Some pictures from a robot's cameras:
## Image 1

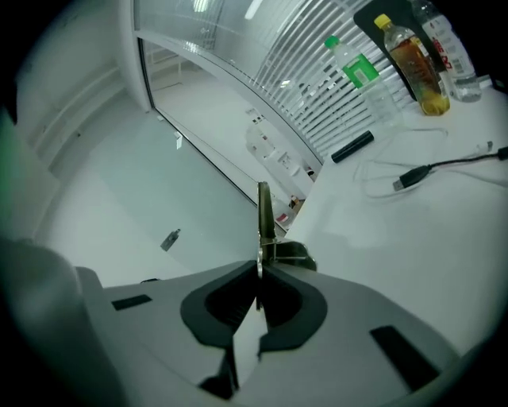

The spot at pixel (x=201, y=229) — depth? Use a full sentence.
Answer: Seen from the camera, the spot at pixel (x=201, y=229) lies at a depth of 1050 mm.
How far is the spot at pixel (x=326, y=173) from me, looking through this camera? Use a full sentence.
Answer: The camera depth at the spot at pixel (x=326, y=173) is 285 mm.
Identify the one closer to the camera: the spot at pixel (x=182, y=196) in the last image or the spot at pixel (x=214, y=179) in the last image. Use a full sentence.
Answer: In the depth comparison of the spot at pixel (x=182, y=196) in the last image and the spot at pixel (x=214, y=179) in the last image, the closer one is the spot at pixel (x=182, y=196) in the last image.
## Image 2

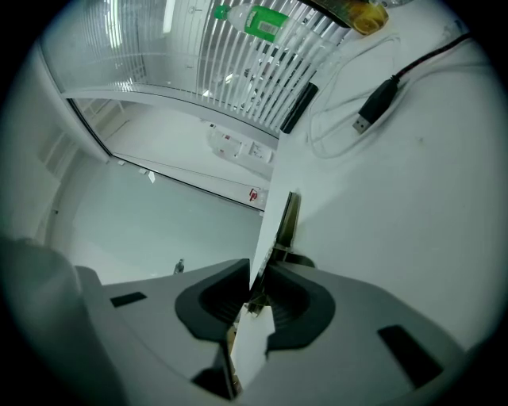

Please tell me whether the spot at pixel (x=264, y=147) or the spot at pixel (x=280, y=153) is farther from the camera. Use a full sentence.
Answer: Looking at the spot at pixel (x=264, y=147) and the spot at pixel (x=280, y=153), the one further back is the spot at pixel (x=264, y=147).
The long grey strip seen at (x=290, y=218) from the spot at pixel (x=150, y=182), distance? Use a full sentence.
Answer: Measured point to point, the long grey strip seen at (x=290, y=218) and the spot at pixel (x=150, y=182) are 1437 mm apart.
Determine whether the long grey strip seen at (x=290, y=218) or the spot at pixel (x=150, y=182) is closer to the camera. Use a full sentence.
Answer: Measured from the camera, the closer of the long grey strip seen at (x=290, y=218) and the spot at pixel (x=150, y=182) is the long grey strip seen at (x=290, y=218).
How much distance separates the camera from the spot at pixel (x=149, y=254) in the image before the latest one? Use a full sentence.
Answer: The z-distance from the camera to the spot at pixel (x=149, y=254) in the image before the latest one is 1023 mm.
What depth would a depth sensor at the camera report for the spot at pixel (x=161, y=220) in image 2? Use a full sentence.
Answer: Relative to the camera, the spot at pixel (x=161, y=220) in image 2 sits at a depth of 941 mm.
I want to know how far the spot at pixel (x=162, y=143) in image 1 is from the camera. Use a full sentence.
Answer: Measured from the camera, the spot at pixel (x=162, y=143) in image 1 is 1003 mm away.
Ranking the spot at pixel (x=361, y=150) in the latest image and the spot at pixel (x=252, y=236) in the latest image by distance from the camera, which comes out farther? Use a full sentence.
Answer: For the spot at pixel (x=361, y=150) in the latest image versus the spot at pixel (x=252, y=236) in the latest image, the deeper object is the spot at pixel (x=252, y=236) in the latest image.
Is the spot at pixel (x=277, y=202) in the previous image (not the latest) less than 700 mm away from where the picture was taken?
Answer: No
